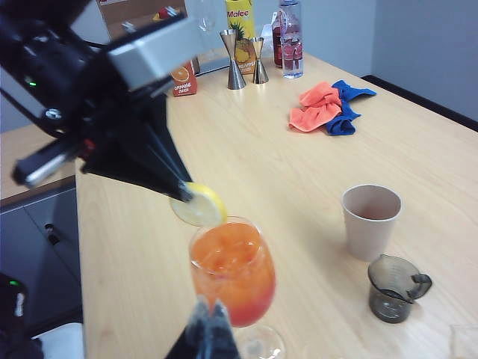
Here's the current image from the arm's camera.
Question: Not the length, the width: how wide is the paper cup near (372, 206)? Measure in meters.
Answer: 0.062

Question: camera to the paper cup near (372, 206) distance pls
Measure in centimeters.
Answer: 49.1

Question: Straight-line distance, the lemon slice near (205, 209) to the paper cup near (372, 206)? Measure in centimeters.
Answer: 29.8

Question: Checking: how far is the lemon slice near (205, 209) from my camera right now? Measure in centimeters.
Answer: 28.8

